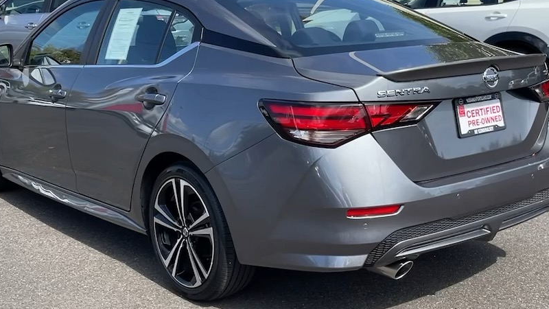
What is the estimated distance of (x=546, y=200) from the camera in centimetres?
420

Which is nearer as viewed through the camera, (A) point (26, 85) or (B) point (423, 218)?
(B) point (423, 218)

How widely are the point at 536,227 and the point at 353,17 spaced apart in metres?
2.04

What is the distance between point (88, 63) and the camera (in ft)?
16.2

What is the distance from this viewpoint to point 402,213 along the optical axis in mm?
3561

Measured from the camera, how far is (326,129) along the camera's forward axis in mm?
3450

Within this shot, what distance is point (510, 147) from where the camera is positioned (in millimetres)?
3986

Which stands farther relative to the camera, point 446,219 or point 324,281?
point 324,281

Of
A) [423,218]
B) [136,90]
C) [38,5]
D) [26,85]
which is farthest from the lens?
[38,5]

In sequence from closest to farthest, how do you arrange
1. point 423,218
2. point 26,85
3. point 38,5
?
1. point 423,218
2. point 26,85
3. point 38,5

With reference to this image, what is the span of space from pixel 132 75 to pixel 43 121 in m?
1.08

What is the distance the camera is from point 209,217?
156 inches

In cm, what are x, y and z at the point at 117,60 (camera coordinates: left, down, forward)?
(94, -56, 474)

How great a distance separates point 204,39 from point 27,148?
1.99 m

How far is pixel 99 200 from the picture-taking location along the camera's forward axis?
15.9 feet

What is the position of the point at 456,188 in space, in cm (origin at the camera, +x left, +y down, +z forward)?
(-85, 16, 371)

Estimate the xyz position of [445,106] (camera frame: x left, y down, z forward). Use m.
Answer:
(-0.79, -0.22, 3.68)

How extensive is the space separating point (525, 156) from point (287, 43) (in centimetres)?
135

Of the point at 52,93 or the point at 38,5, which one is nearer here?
the point at 52,93

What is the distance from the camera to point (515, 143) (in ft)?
13.2

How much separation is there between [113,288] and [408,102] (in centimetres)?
199

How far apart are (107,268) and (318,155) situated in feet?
6.16

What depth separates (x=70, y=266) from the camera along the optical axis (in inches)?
187
